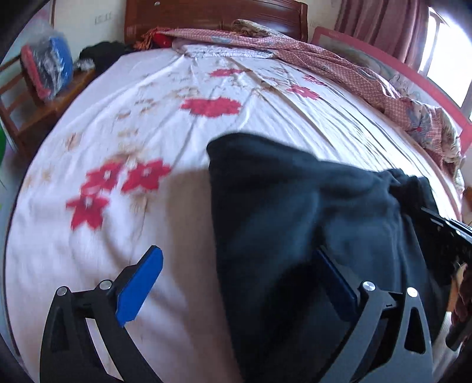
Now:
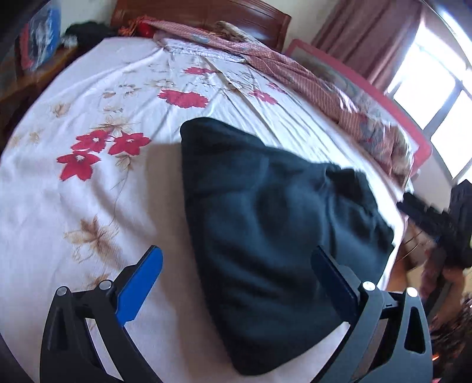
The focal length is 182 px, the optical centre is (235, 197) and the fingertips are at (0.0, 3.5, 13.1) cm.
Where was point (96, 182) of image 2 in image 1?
[107, 234]
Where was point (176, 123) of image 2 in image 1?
[203, 140]
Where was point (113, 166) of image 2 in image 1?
[126, 210]
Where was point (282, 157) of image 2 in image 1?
[345, 176]
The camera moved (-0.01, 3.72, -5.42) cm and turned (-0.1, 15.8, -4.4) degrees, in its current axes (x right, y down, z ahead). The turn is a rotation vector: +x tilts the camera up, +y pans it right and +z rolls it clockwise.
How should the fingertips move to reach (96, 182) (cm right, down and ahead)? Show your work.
Match in image 1: (107, 234)
Lens distortion: large, but it has little effect on this depth
Without the rotation = (107, 234) rotated by (0.1, -15.8, 4.4) degrees = (7, 230)
Disparity in x = 7 - 96 = -89 px
Pixels from centre = 7 - 235 = -228 px
Depth = (focal length · move right - pixels from centre · move ahead) / disparity = (182 · (-0.01) - (-228) · (-5.42)) / (-89) = (-1.82 - 1235.76) / (-89) = -1237.58 / (-89) = 13.9 cm
Right of the camera ≈ -13.7 cm
Down from the camera ≈ -1.4 cm
From the fingertips = (right, down, depth) - fingertips = (-13.7, -1.4, 13.9) - (0.0, 3.5, 13.1) = (-13.7, -4.9, 0.8) cm
If I closed now, would that point be between the fingertips? no
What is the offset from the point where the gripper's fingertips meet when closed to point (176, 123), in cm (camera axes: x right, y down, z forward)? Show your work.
Match in image 1: (203, 140)
Lens distortion: too large to triangulate
Estimated depth ≈ 25.2 cm
Right of the camera ≈ -9.1 cm
Down from the camera ≈ -11.5 cm
From the fingertips = (right, down, depth) - fingertips = (-9.1, -11.5, 25.2) - (0.0, 3.5, 13.1) = (-9.1, -15.0, 12.1) cm
If I closed now, would that point be between the fingertips? no
